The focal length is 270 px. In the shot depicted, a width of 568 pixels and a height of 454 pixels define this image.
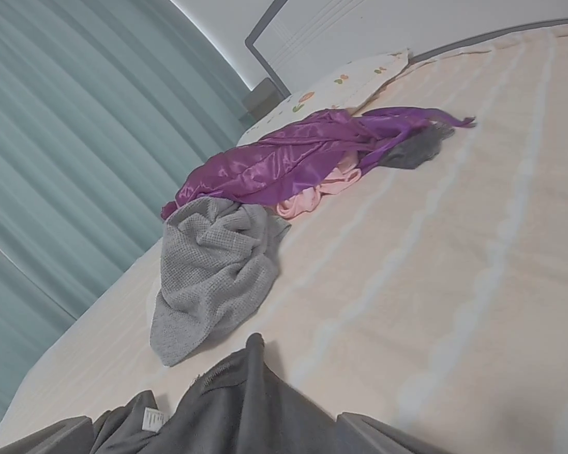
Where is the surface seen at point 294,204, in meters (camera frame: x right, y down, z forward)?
(0.015, -0.032, 0.397)

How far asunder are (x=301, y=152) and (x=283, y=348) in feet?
0.950

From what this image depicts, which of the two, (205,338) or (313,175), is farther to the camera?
(313,175)

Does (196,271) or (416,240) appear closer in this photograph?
(416,240)

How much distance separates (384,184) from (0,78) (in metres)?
1.863

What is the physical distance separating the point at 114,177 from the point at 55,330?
0.992 m

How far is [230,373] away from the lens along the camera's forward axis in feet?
0.578

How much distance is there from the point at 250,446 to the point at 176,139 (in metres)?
1.514

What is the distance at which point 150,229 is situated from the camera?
135.5 cm

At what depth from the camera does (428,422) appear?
107mm

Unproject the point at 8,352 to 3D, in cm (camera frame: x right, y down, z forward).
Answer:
(-168.1, 70.7, 95.1)

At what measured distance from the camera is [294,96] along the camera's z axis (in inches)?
44.32

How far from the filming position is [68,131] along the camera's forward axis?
1105 mm

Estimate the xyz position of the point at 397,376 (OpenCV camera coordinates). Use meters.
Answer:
(0.069, 0.079, 0.137)

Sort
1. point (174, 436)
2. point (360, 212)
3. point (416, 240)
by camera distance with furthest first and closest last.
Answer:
1. point (360, 212)
2. point (416, 240)
3. point (174, 436)

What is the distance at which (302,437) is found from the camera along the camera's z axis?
0.394 feet

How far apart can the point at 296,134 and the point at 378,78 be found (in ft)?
1.598

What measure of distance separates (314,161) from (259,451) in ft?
1.171

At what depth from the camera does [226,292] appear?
242mm

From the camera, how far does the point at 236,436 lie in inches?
5.27

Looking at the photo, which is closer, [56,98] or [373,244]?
[373,244]

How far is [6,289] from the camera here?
0.963 metres

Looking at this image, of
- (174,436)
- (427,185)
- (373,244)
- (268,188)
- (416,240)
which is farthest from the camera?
(268,188)
